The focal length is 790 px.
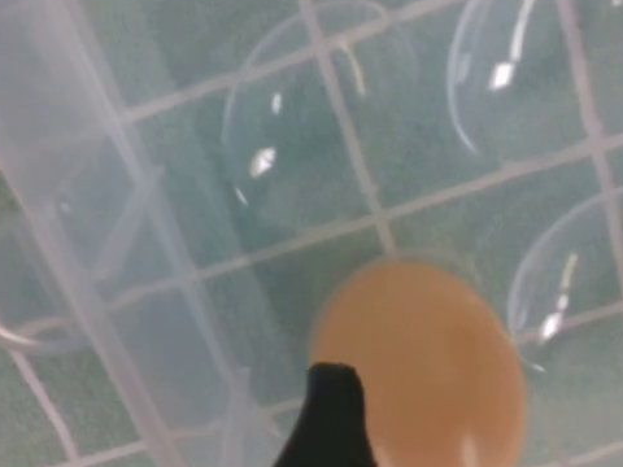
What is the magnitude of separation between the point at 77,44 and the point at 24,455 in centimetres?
10.7

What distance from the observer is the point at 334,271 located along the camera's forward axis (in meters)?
0.177

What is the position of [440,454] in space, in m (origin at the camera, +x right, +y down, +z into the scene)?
(0.024, 0.040, 0.144)

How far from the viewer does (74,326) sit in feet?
0.610

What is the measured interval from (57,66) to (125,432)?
9.1 centimetres

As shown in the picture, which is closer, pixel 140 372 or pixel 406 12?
pixel 406 12

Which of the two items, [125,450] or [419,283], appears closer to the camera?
[419,283]

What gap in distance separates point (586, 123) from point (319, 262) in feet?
0.203

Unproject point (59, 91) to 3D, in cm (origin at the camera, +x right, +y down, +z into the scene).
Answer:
(-5.2, -2.9, 16.4)

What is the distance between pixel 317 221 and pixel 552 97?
0.054m

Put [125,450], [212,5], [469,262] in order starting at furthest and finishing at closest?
1. [125,450]
2. [469,262]
3. [212,5]

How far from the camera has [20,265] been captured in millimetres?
180

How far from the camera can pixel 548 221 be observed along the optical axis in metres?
0.171

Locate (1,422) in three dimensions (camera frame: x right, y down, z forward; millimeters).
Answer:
(-78, 48, 197)

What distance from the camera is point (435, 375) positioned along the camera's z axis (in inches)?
5.77

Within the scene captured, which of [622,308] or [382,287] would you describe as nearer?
[382,287]

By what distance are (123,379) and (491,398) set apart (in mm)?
90

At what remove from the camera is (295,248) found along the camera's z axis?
0.574 feet

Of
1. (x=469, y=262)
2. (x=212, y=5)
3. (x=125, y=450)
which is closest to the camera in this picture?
(x=212, y=5)

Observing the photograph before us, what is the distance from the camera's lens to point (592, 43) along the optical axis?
157 mm

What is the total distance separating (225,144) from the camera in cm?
16.6

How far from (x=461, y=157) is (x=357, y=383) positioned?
0.072 m

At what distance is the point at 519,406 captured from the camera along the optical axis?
0.154m
